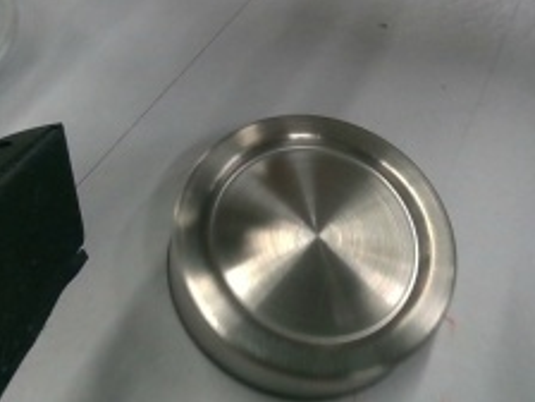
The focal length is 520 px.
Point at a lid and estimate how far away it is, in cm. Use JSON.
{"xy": [311, 245], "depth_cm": 12.9}
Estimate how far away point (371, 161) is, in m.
0.144
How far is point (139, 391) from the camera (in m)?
0.120
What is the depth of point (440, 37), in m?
0.206
